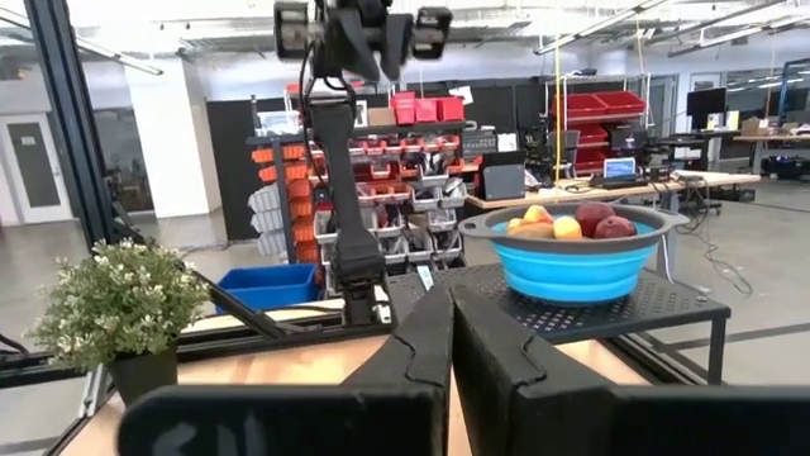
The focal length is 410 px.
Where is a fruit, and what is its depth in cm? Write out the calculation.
Pixel: (614, 227)
Edge pixels: (596, 228), (635, 225)
Apparent size = √((635 − 596)² + (228 − 225)²) = 39 px
Real size ≈ 4.1 cm
Depth = focal length × real size ÷ apparent size = 410 × 4.1 ÷ 39 = 43.1 cm
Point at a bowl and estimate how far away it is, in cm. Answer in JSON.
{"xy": [570, 272], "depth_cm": 39.1}
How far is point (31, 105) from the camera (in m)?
4.425
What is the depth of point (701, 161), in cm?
461.4
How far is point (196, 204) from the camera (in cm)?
502.8
